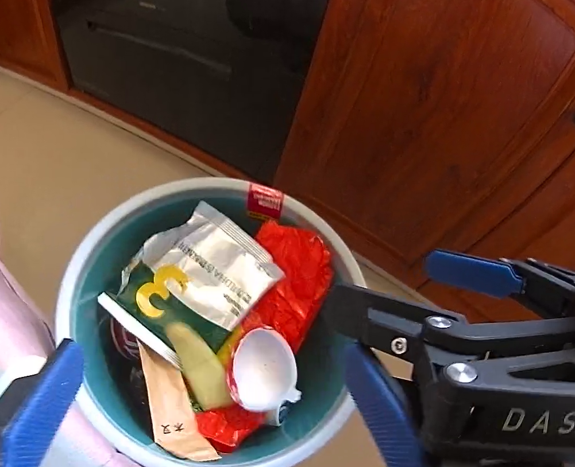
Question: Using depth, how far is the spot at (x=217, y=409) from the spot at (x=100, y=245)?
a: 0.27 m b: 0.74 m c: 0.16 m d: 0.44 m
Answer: c

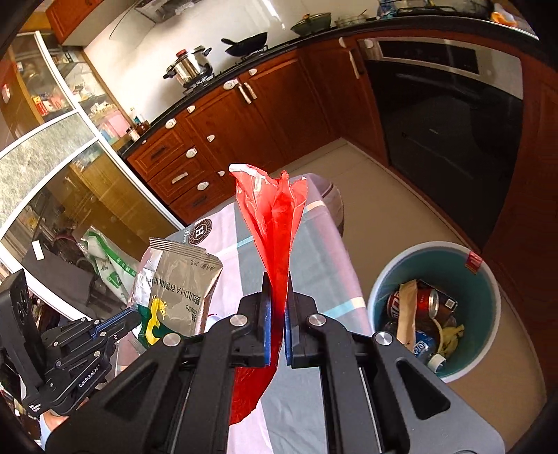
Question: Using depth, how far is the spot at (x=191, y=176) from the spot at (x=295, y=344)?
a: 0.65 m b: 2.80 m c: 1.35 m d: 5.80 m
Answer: c

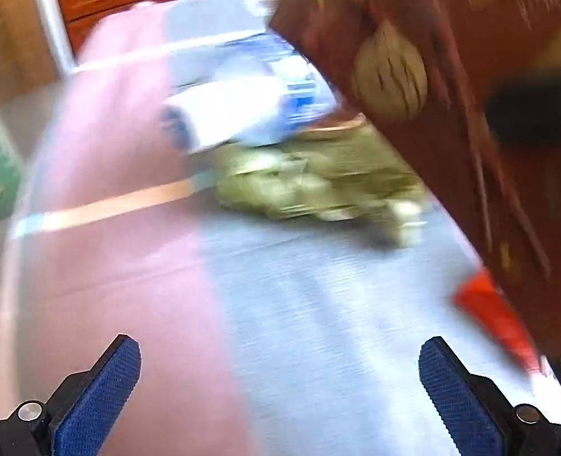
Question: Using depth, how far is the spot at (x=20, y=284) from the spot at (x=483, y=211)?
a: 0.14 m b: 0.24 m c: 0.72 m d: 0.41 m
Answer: b

